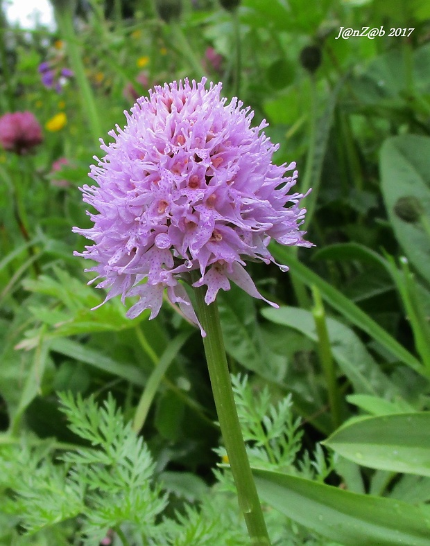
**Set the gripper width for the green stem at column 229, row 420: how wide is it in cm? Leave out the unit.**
0.3

